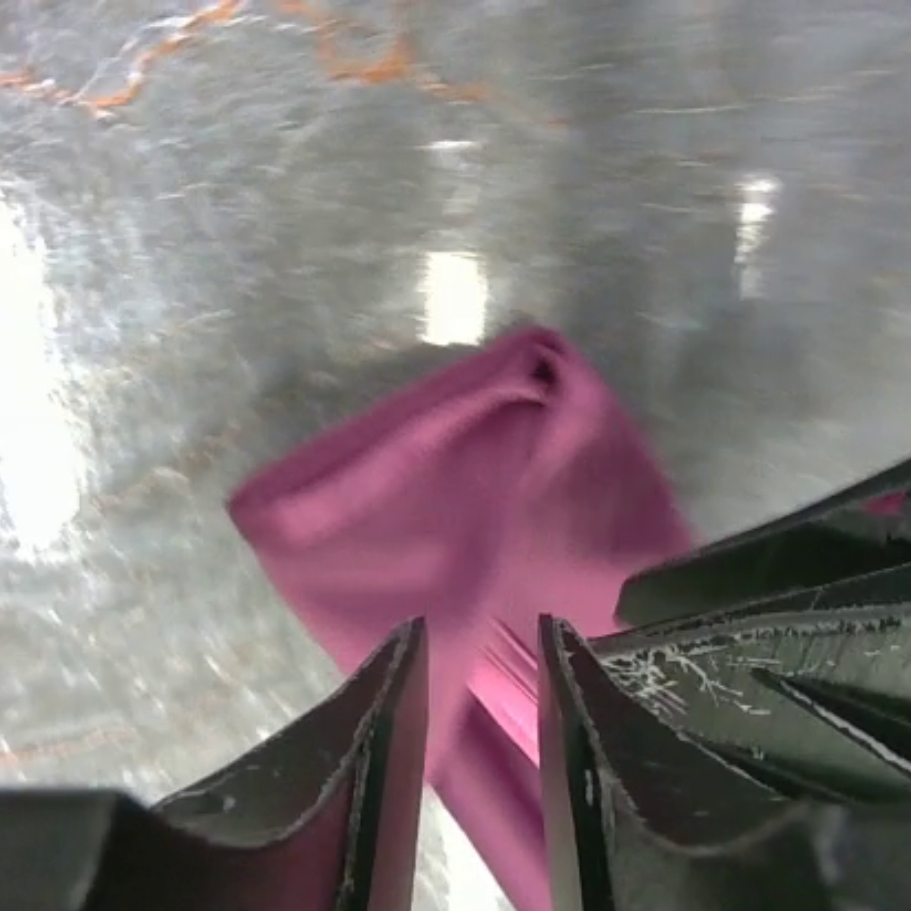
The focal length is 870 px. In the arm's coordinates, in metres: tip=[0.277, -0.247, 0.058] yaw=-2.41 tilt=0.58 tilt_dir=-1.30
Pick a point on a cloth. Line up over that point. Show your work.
Cloth: at (494, 496)
Going straight down, the gripper lands at: (420, 539)
Gap right in the picture ≈ 0.017 m
Gap up in the picture ≈ 0.009 m
Picture right, in the arm's axes = (cos(yaw), sin(yaw)) = (cos(-2.41), sin(-2.41)) = (-0.744, -0.668)
Picture up, in the arm's axes = (-sin(yaw), cos(yaw)) = (0.668, -0.744)
Move = gap right * picture right + gap up * picture up = 0.017 * (-0.744, -0.668) + 0.009 * (0.668, -0.744) = (-0.007, -0.018) m
Goal = tip + move = (0.277, -0.247) + (-0.007, -0.018) = (0.270, -0.265) m
Length of the move = sqrt((-0.007)^2 + (-0.018)^2) = 0.019 m
Lined up to begin with (within 0.02 m)? 0.019 < 0.02, so yes
